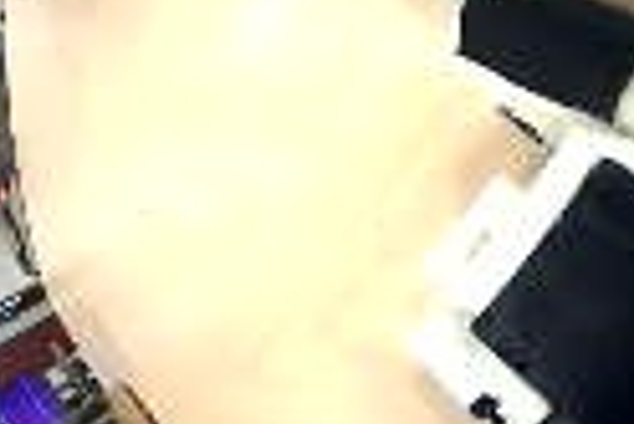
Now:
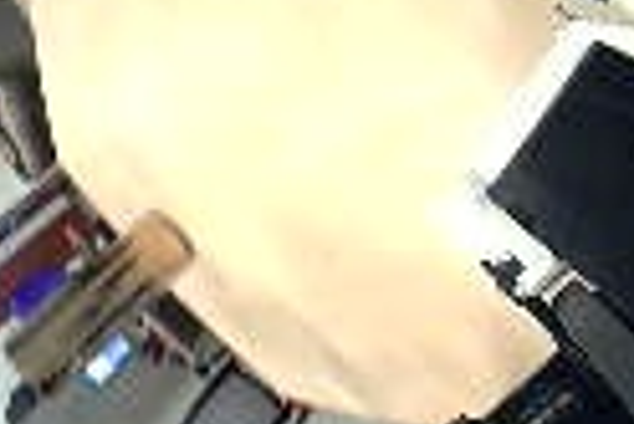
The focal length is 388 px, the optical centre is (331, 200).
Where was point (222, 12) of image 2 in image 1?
[157, 285]
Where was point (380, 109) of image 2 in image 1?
out of view
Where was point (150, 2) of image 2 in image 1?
[101, 235]
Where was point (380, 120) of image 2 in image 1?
out of view
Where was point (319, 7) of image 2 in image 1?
[239, 337]
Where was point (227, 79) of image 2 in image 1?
[170, 337]
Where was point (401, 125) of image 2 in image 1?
out of view
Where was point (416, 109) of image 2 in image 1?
out of view
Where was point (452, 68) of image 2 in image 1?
out of view
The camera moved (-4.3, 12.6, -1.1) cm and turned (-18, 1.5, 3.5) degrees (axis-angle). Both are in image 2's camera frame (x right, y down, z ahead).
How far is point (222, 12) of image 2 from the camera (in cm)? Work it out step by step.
Match in image 1: (157, 285)
Lens distortion: too large to triangulate
Depth by eye: about 26.4 cm
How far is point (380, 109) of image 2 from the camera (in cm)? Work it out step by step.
Match in image 1: out of view, so can't triangulate
Depth by eye: about 24.0 cm
